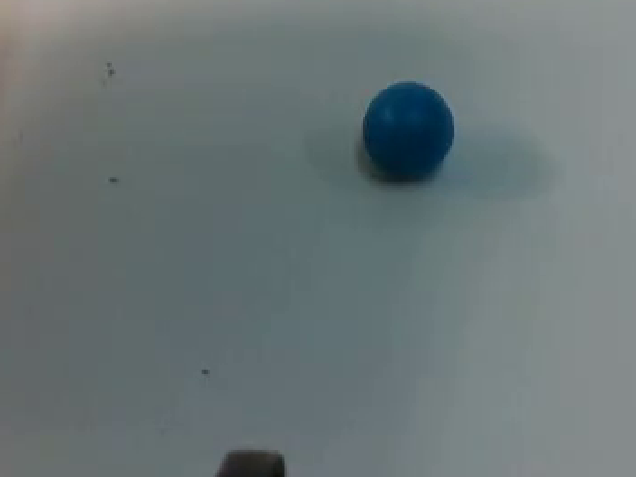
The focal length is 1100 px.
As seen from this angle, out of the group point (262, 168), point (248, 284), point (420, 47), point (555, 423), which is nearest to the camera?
point (555, 423)

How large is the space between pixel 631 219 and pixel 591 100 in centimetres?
8.1

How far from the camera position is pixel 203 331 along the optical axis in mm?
472

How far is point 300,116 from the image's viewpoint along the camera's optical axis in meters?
0.556

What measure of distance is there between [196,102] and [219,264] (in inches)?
4.31

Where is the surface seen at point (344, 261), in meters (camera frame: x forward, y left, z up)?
(0.494, -0.012, -0.010)

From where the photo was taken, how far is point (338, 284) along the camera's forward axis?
0.486 m

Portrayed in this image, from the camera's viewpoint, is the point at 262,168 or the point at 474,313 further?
the point at 262,168

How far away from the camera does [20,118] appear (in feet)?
1.845

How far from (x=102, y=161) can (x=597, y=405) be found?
0.261 meters

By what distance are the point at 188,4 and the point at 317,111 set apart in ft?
0.373

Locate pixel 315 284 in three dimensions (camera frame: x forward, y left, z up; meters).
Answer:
(0.486, 0.001, -0.020)

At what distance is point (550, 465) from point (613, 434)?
0.097 ft

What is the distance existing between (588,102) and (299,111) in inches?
5.74

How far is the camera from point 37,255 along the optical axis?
1.651 ft

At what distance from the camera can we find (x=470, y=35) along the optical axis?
591mm

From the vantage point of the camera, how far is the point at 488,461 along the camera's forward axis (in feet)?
1.401

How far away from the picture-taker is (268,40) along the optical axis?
0.595 metres

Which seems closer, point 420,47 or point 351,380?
point 351,380

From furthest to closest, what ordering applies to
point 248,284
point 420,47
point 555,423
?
1. point 420,47
2. point 248,284
3. point 555,423

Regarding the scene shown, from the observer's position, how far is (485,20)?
1.963ft

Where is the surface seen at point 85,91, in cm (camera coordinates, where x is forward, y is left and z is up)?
(57.4, 12.0, 7.7)

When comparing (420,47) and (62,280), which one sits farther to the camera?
(420,47)
